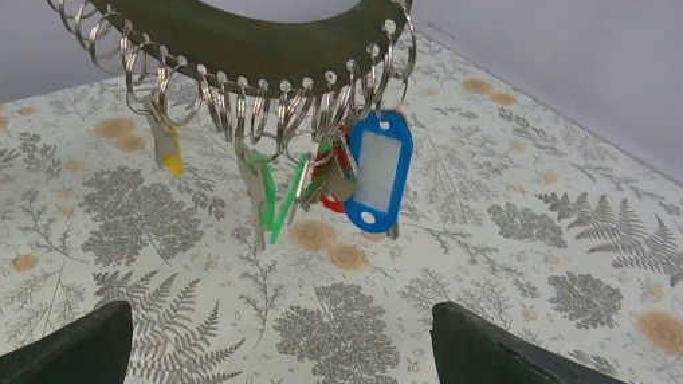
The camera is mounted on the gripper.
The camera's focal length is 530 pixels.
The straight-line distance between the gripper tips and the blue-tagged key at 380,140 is 7.0cm.
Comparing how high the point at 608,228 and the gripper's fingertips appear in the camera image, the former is higher.
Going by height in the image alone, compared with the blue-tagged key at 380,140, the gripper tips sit lower.
